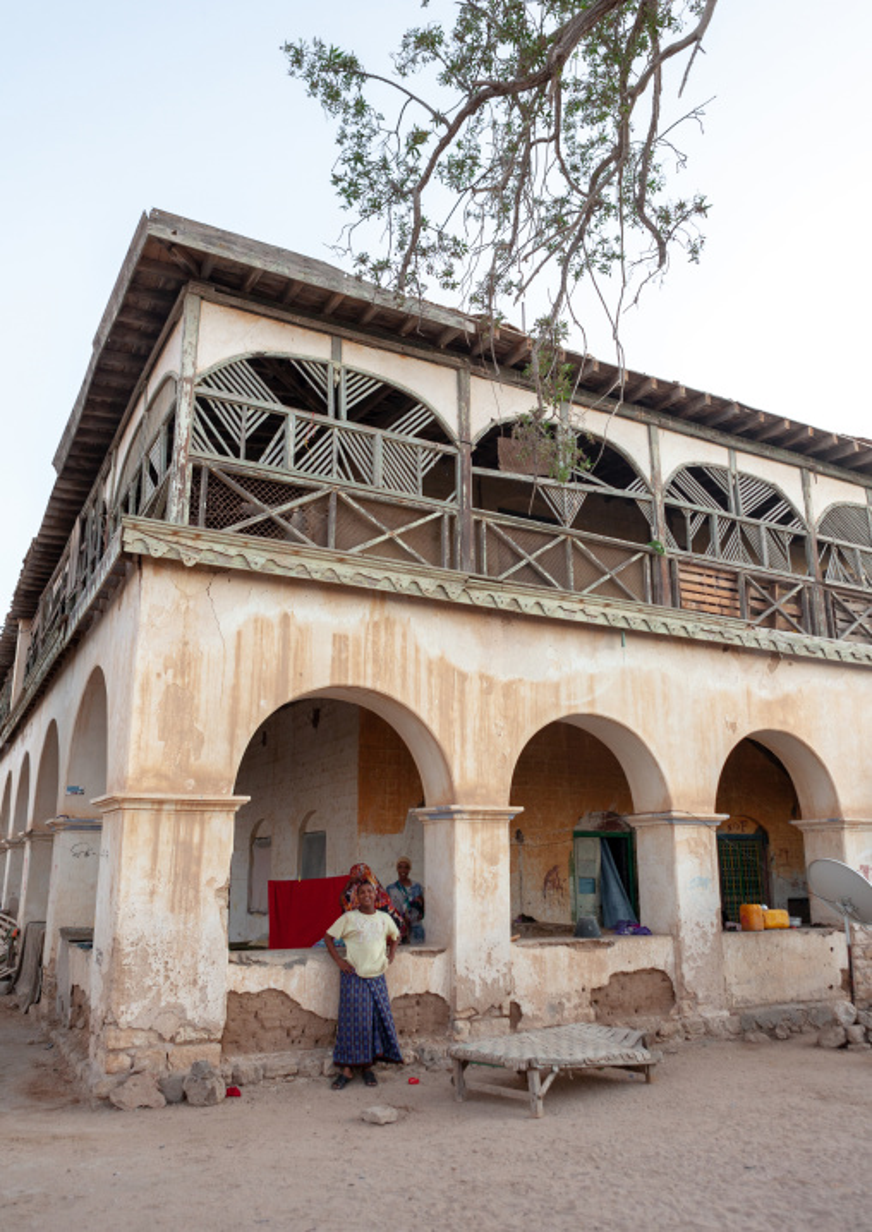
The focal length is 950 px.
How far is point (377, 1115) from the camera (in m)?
6.33
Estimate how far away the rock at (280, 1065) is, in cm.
738.3
